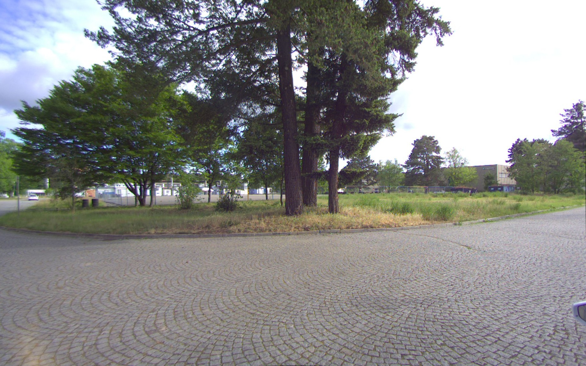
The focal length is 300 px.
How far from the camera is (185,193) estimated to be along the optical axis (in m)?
20.6

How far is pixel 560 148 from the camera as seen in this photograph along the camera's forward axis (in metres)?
53.9

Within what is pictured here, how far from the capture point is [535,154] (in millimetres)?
56718

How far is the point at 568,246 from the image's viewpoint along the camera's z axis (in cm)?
770

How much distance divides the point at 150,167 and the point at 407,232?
67.1 feet

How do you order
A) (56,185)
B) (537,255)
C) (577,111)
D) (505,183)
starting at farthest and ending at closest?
(577,111) → (505,183) → (56,185) → (537,255)

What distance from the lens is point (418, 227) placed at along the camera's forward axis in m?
11.8

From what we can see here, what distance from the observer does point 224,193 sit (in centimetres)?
1851

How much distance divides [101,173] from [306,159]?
17147 millimetres

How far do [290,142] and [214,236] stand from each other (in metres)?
4.84

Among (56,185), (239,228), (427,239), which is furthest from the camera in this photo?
(56,185)

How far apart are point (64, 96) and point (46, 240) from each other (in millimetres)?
17312

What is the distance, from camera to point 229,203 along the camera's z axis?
61.5 feet

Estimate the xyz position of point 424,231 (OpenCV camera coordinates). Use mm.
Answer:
(4470, 1528, 10413)

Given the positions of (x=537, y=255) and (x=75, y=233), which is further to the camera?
(x=75, y=233)

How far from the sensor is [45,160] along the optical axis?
69.6 ft

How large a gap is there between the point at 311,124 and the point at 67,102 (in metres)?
17.6

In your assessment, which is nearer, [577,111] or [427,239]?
[427,239]

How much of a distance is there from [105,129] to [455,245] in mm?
22702

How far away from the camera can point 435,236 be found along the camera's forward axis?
30.3 ft

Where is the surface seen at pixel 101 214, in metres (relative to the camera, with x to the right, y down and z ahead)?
(-9.85, 1.45, 15.31)

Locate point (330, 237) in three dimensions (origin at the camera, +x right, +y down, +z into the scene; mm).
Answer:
(1096, 1565, 9312)
